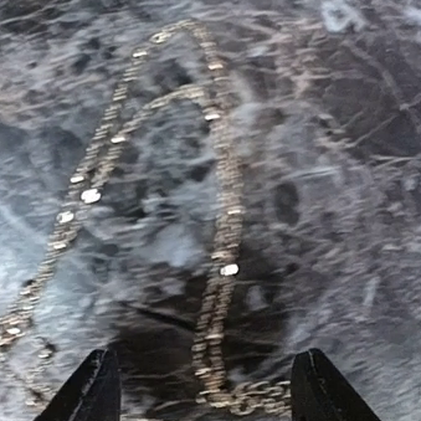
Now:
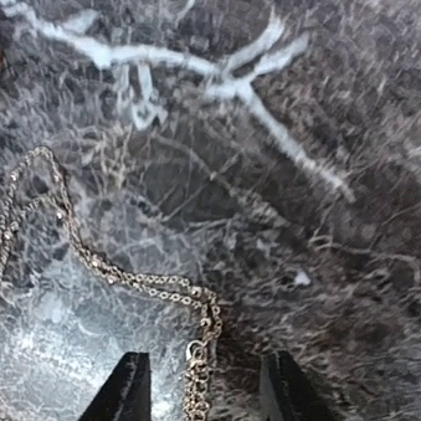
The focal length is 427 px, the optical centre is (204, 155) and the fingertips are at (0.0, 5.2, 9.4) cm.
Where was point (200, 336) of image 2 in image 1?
[360, 283]
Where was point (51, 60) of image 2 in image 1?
out of view
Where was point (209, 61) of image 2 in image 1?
out of view
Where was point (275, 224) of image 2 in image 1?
out of view
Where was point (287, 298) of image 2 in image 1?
out of view
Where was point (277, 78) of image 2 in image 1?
out of view
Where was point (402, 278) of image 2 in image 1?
out of view
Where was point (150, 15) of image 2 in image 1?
out of view
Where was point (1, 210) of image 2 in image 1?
[105, 101]
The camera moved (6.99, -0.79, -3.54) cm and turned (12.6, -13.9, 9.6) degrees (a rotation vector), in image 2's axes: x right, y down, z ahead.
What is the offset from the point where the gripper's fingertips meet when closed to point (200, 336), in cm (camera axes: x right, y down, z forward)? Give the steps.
Match in image 1: (360, 283)
Lens distortion: large, but it mostly cancels out here
Corrected for the turn = (360, 283) rotated by (-12.6, 13.9, -9.6) degrees = (550, 377)
Disparity in x = 550 - 200 = 350 px
Pixels from centre = 550 - 204 = 346 px
Depth = (focal length * move right - pixels from centre * move ahead) / disparity = (427 * 6.99 - 346 * (-3.54)) / 350 = (2984.73 - (-1224.84)) / 350 = 4209.57 / 350 = 12.0 cm
Right of the camera ~ -0.1 cm
Down from the camera ~ 5.4 cm
From the fingertips = (right, down, depth) - fingertips = (-0.1, 5.4, 12.0) - (0.0, 5.2, 9.4) = (-0.1, 0.2, 2.6) cm
Between the fingers? no
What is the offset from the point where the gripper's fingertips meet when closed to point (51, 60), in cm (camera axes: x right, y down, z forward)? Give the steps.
Match in image 1: out of view, so can't triangulate
Estimated depth ~ 13.9 cm
Right of the camera ~ -5.3 cm
Down from the camera ~ -3.3 cm
From the fingertips = (right, down, depth) - fingertips = (-5.3, -3.3, 13.9) - (0.0, 5.2, 9.4) = (-5.3, -8.5, 4.5) cm
Between the fingers? no
